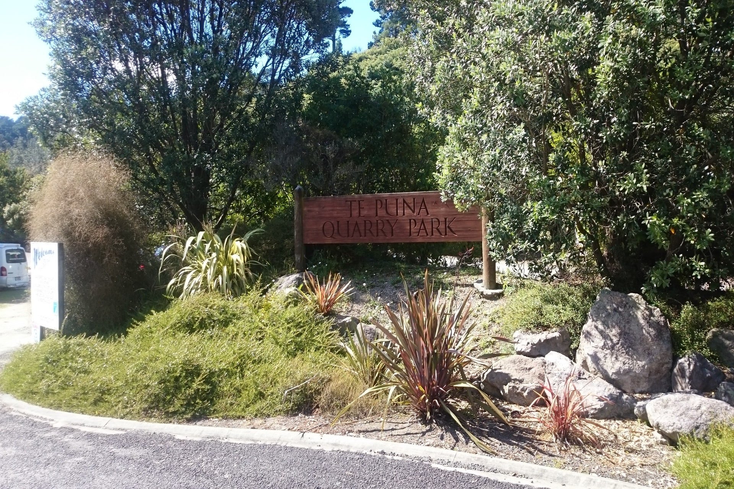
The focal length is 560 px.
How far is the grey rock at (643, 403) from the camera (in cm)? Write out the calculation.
Edge pixels: (661, 393), (642, 420)
Physical size: about 29.5 cm
Size in pixels = sqrt((661 - 642)^2 + (420 - 393)^2) = 33 px
Distance = focal length * physical size / size in pixels = 560 * 29.5 / 33 = 500.6 cm
